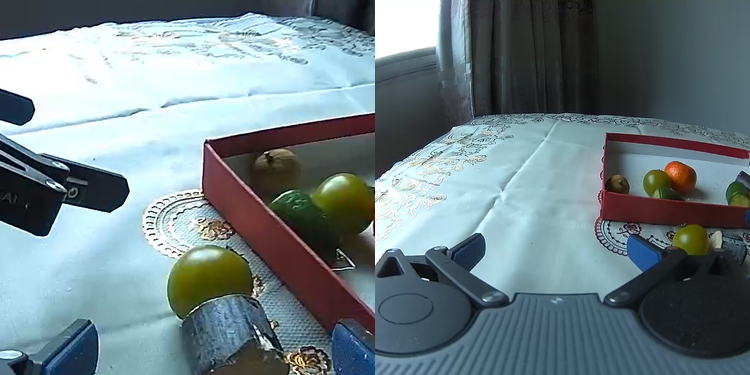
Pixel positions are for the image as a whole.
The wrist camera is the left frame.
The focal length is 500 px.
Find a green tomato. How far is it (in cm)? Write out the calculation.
Pixel: (211, 279)
Endpoints: (167, 290), (247, 262)
Size in pixels = √((247 - 167)² + (290 - 262)²) = 85 px
Real size ≈ 3.5 cm
Distance from the camera = focal length · real size / size in pixels = 500 · 3.5 / 85 = 20.6 cm
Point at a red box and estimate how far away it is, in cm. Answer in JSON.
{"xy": [274, 233], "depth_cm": 22.7}
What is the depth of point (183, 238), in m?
0.262
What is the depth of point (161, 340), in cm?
20.3
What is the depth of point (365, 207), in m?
0.250
